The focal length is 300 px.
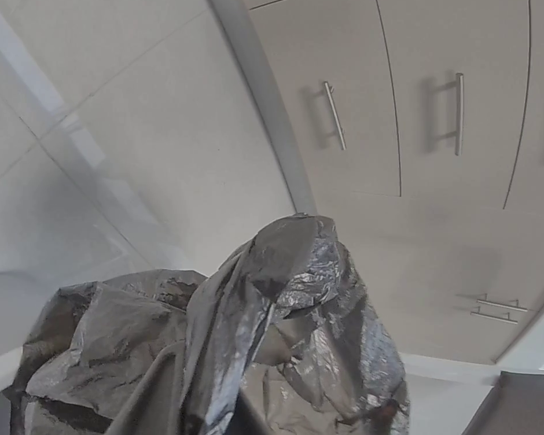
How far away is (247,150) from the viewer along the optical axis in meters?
0.715

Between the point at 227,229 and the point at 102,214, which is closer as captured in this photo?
the point at 102,214

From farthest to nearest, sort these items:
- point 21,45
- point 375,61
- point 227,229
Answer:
point 227,229
point 375,61
point 21,45

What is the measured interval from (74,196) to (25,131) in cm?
11.7

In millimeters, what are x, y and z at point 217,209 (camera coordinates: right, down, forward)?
(-118, -18, 652)

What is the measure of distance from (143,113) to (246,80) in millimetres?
315

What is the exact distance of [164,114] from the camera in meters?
0.481

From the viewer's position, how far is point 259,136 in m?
0.751

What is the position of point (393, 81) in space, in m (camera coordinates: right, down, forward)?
(0.216, -0.223, 0.485)

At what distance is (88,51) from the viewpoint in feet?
1.100

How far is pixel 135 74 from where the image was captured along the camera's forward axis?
41.5 cm

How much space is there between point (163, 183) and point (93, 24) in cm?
29.2

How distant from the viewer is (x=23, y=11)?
0.240 metres

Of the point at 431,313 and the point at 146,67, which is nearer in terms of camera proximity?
the point at 146,67

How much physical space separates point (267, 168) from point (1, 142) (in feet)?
2.072

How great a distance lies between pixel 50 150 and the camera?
12.55 inches

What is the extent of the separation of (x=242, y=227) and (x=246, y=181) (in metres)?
0.112

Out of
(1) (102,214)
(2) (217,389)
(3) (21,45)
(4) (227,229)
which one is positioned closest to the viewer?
(2) (217,389)

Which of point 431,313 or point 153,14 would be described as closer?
point 153,14

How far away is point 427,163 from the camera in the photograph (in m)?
0.583

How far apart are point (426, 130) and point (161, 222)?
511 mm

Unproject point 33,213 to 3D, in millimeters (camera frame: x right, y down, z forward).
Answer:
(-310, -2, 311)

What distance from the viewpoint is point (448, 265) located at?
77.7cm
